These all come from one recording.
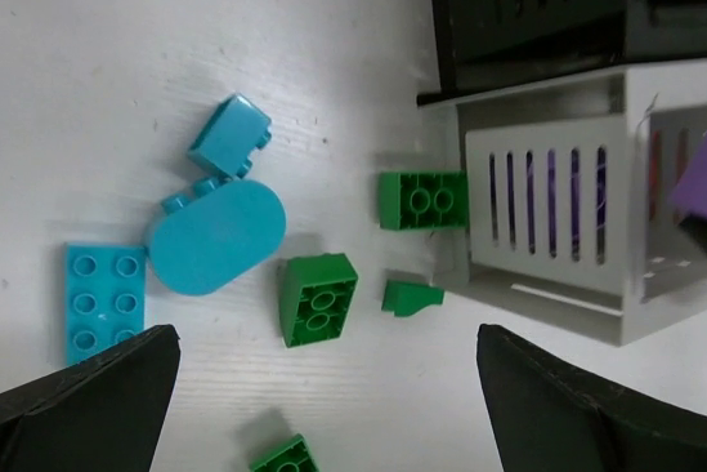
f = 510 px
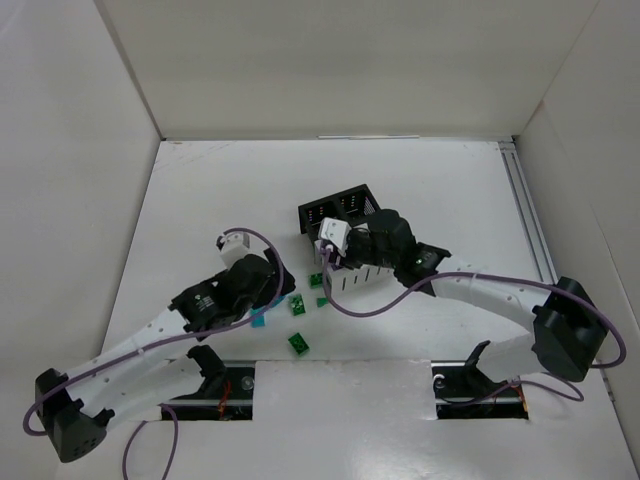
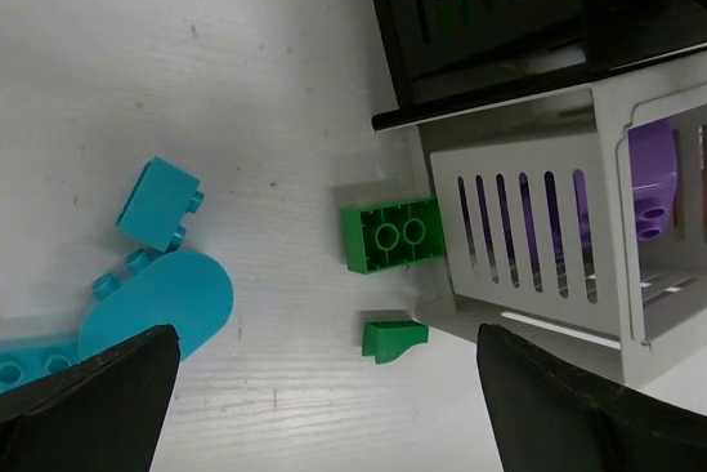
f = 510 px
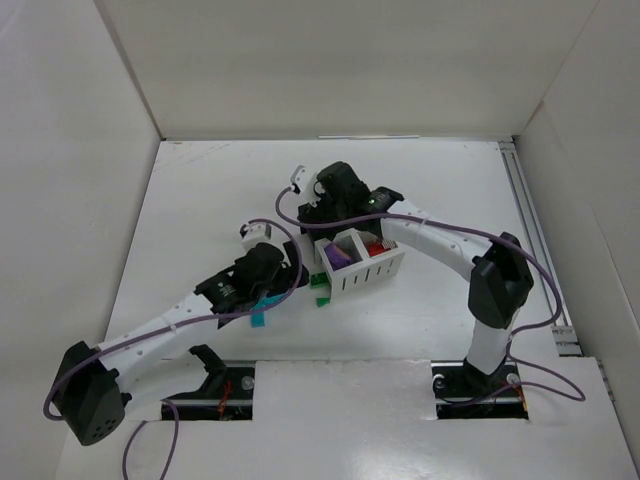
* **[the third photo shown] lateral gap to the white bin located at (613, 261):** 9 centimetres right
